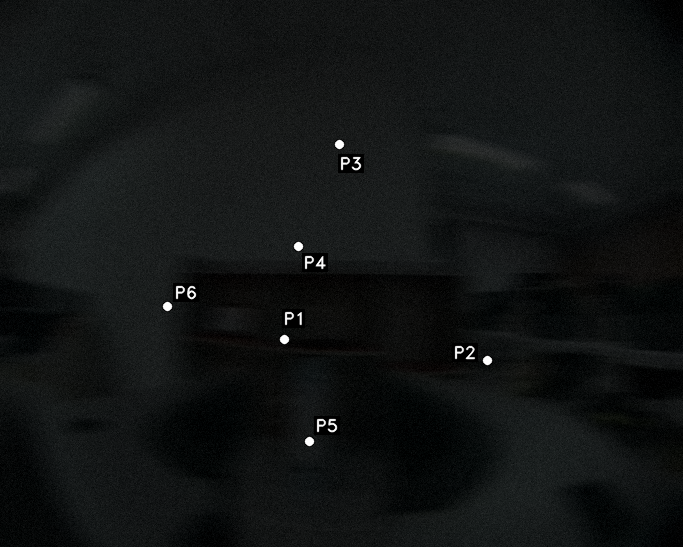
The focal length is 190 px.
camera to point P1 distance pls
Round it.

Roughly 58 cm.

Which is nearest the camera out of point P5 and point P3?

Point P5.

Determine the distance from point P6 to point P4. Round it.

Roughly 61 cm.

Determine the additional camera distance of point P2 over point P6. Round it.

Roughly 231 cm.

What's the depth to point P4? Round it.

Roughly 66 cm.

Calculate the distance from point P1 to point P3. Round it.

Roughly 80 cm.

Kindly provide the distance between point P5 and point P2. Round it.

Roughly 392 cm.

